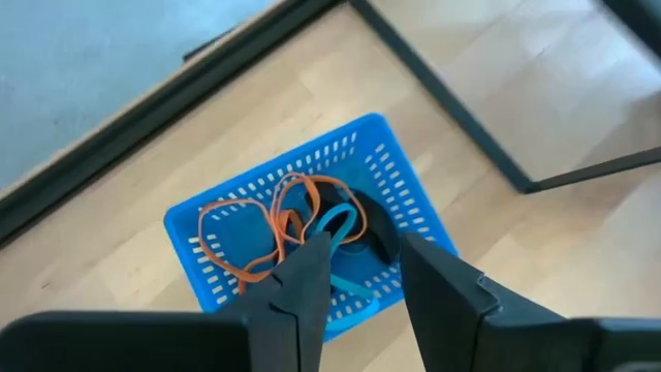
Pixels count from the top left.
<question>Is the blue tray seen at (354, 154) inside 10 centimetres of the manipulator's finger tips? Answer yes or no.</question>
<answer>no</answer>
